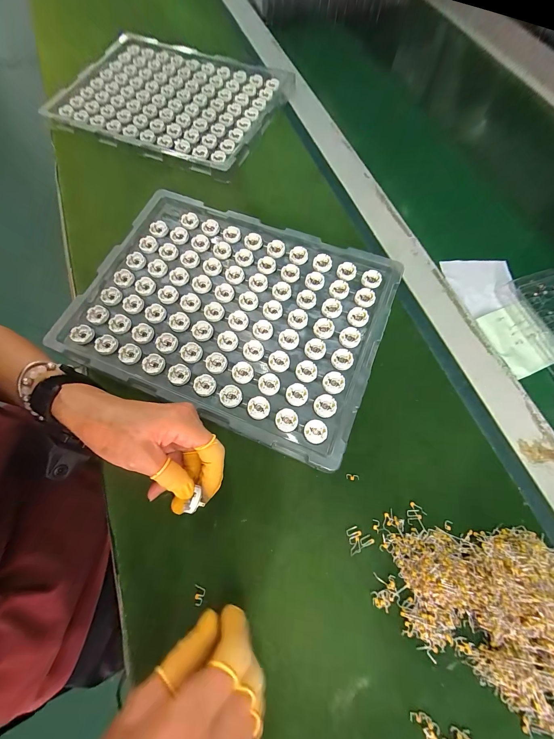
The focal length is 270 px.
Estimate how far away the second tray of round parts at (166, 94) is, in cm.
44.8
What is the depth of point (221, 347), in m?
0.30
